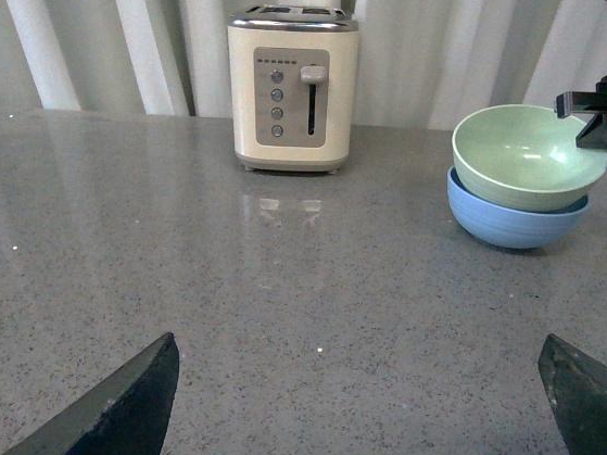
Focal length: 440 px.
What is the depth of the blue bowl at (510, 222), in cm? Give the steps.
Physical span ≈ 11.1 cm
Edge pixels: (449, 201), (573, 228)
Span in pixels = √((573 − 449)² + (228 − 201)²) = 127 px
Depth = focal length × physical span / span in pixels = 440 × 11.1 / 127 = 38.5 cm
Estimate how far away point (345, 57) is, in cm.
47.9
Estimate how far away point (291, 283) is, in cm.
36.8
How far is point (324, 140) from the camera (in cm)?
52.5
